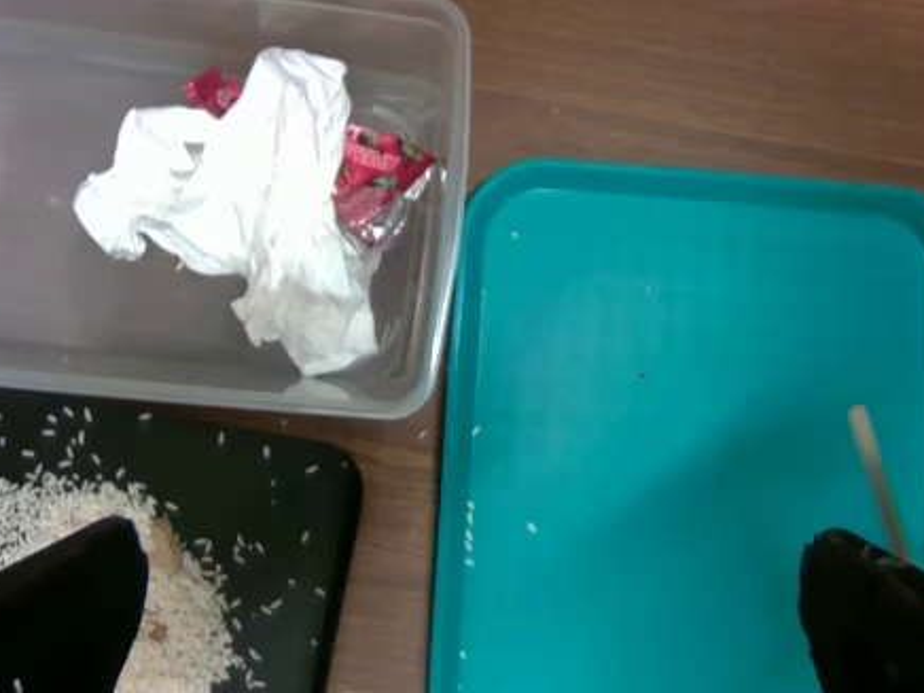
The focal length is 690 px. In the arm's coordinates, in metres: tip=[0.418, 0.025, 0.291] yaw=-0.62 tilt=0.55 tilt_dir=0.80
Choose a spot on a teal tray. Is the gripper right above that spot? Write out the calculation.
Teal tray: at (698, 308)
Where the gripper would land: (426, 416)
Gap right in the image ≈ 0.158 m
Gap up in the image ≈ 0.063 m
Image right, in the arm's axes = (cos(yaw), sin(yaw)) = (cos(-0.62), sin(-0.62)) = (0.814, -0.581)
Image up, in the arm's axes = (-sin(yaw), cos(yaw)) = (0.581, 0.814)
Move = gap right × image right + gap up × image up = 0.158 × (0.814, -0.581) + 0.063 × (0.581, 0.814) = (0.165, -0.041) m
Goal = tip + move = (0.418, 0.025) + (0.165, -0.041) = (0.583, -0.016) m
Length of the move = √(0.165² + (-0.041)²) = 0.170 m
Lined up (within 0.02 m)? 0.170 ≥ 0.02, so no
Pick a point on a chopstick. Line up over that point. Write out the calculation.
Chopstick: at (859, 416)
Where the gripper would land: (426, 416)
Gap right in the image ≈ 0.255 m
Gap up in the image ≈ 0.000 m
Image right, in the arm's axes = (cos(yaw), sin(yaw)) = (cos(-0.62), sin(-0.62)) = (0.814, -0.581)
Image up, in the arm's axes = (-sin(yaw), cos(yaw)) = (0.581, 0.814)
Move = gap right × image right + gap up × image up = 0.255 × (0.814, -0.581) + 0.000 × (0.581, 0.814) = (0.208, -0.148) m
Goal = tip + move = (0.418, 0.025) + (0.208, -0.148) = (0.626, -0.123) m
Length of the move = √(0.208² + (-0.148)²) = 0.255 m
Lined up before moving (within 0.02 m)? 0.255 ≥ 0.02, so no
